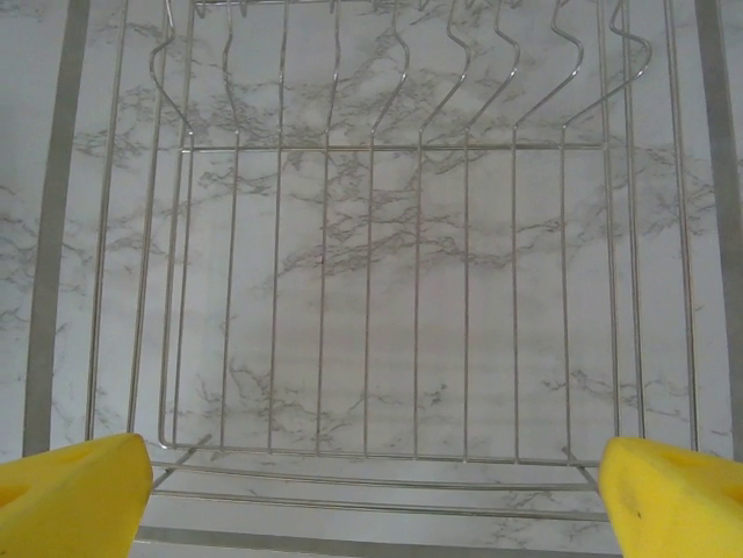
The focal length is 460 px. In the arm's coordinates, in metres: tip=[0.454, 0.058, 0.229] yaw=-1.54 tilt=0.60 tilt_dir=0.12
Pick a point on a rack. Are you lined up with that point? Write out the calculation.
Rack: pixel (372, 147)
Where the gripper would land, going straight down: (395, 389)
Gap right in the picture ≈ -0.016 m
Gap up in the picture ≈ 0.168 m
Picture right, in the arm's axes = (cos(yaw), sin(yaw)) = (cos(-1.54), sin(-1.54)) = (0.031, -1.000)
Picture up, in the arm's axes = (-sin(yaw), cos(yaw)) = (1.000, 0.031)
Move = gap right · picture right + gap up · picture up = -0.016 · (0.031, -1.000) + 0.168 · (1.000, 0.031) = (0.168, 0.021) m
Target = tip + move = (0.454, 0.058) + (0.168, 0.021) = (0.622, 0.079) m
Length of the move = √(0.168² + 0.021²) = 0.169 m
Lined up (within 0.02 m)? 0.169 ≥ 0.02, so no
